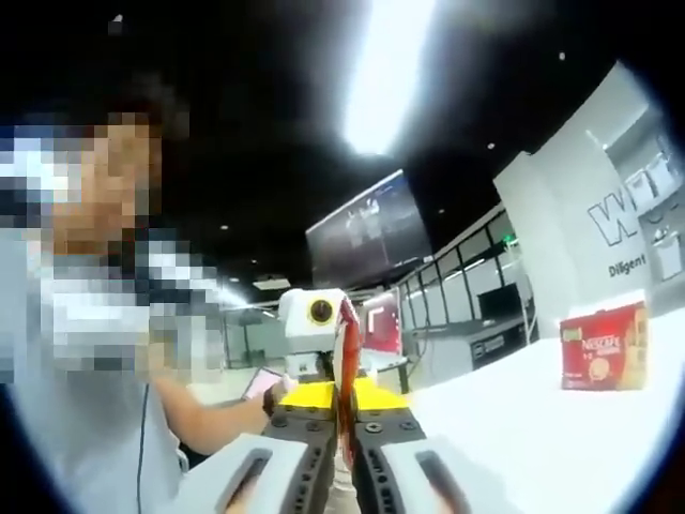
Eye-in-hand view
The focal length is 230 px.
What's the z-distance of pixel (332, 177) from the camera? Reply in plain English.
Looks like 2.27m.
Determine whether pixel (271, 90) is located at a distance greater than 0.8m from the camera. Return a boolean.
true
How far is pixel (451, 417) from me, looking through this camera? Reply in plain English.
Around 0.42m.
